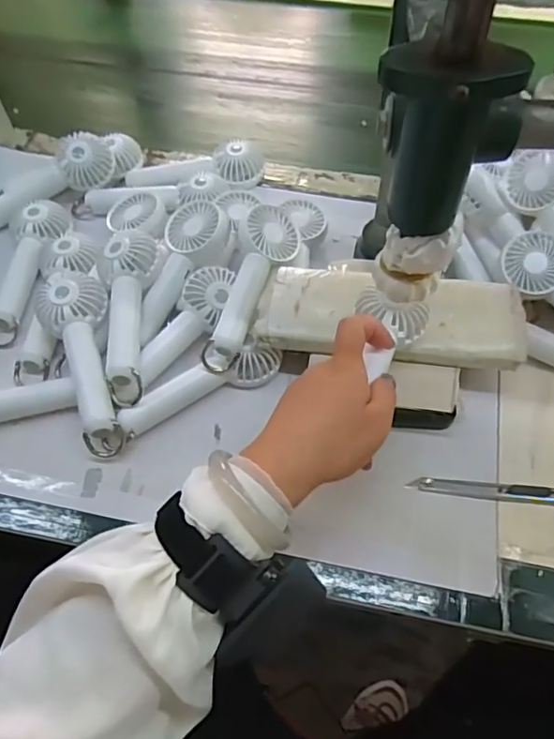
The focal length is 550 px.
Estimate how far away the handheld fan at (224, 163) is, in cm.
59.3
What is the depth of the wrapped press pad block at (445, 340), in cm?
45.6
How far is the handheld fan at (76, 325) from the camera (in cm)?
44.6
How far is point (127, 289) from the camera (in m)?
0.444
